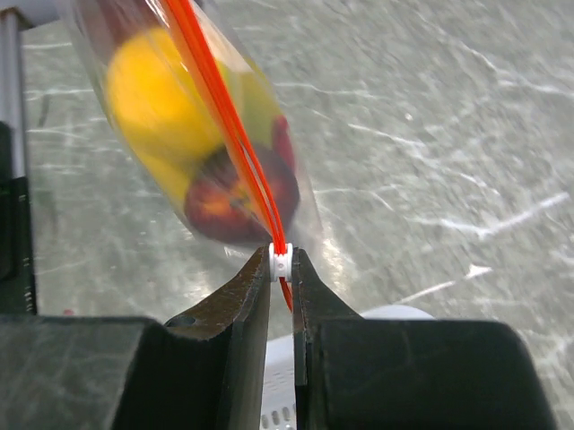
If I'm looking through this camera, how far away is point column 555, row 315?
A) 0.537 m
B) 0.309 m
B)
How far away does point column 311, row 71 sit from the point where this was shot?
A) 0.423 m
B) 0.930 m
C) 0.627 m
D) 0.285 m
A)
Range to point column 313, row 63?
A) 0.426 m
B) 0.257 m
A)
